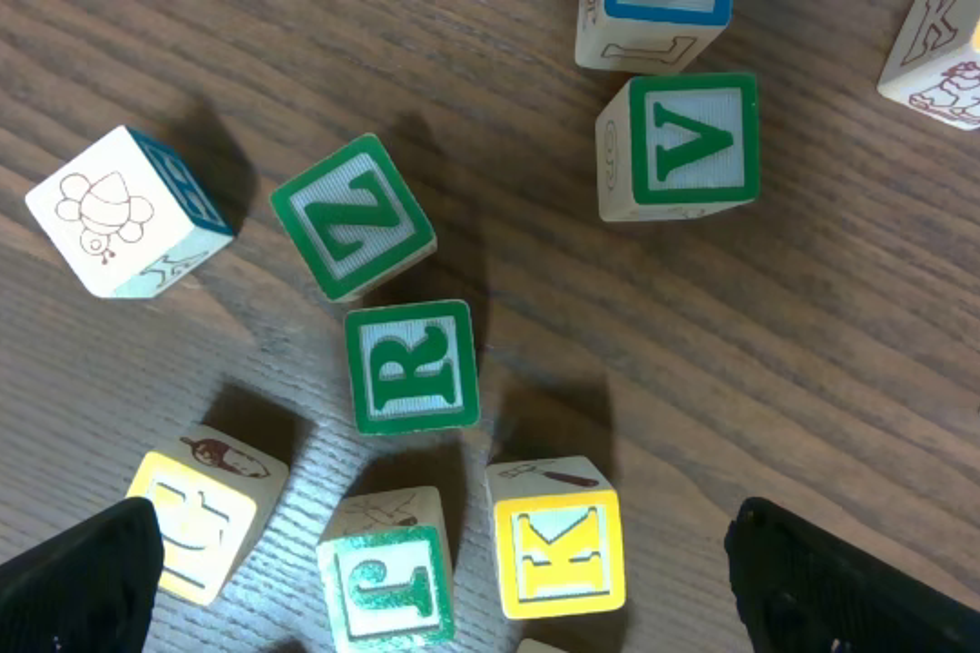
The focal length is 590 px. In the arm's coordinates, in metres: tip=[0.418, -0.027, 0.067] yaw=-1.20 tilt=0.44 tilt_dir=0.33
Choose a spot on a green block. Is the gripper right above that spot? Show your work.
Green block: at (409, 341)
Going straight down, the gripper lands at: (431, 438)
Error right in the image: about -0.006 m
Error up in the image: about 0.029 m
Image right, in the arm's axes = (cos(yaw), sin(yaw)) = (cos(-1.20), sin(-1.20)) = (0.362, -0.932)
Image up, in the arm's axes = (-sin(yaw), cos(yaw)) = (0.932, 0.362)
Move = error right * image right + error up * image up = -0.006 * (0.362, -0.932) + 0.029 * (0.932, 0.362) = (0.025, 0.016) m
Goal = tip + move = (0.418, -0.027) + (0.025, 0.016) = (0.443, -0.011) m
Distance to move = sqrt(0.025^2 + 0.016^2) = 0.030 m
Lined up (within 0.02 m)? 0.030 >= 0.02, so no
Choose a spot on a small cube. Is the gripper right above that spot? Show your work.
Small cube: at (550, 496)
Going straight down, the gripper lands at: (431, 438)
Error right in the image: about 0.028 m
Error up in the image: about -0.007 m
Image right, in the arm's axes = (cos(yaw), sin(yaw)) = (cos(-1.20), sin(-1.20)) = (0.362, -0.932)
Image up, in the arm's axes = (-sin(yaw), cos(yaw)) = (0.932, 0.362)
Move = error right * image right + error up * image up = 0.028 * (0.362, -0.932) + (-0.007) * (0.932, 0.362) = (0.004, -0.029) m
Goal = tip + move = (0.418, -0.027) + (0.004, -0.029) = (0.422, -0.056) m
Distance to move = sqrt(0.004^2 + (-0.029)^2) = 0.029 m
Lined up (within 0.02 m)? 0.029 >= 0.02, so no
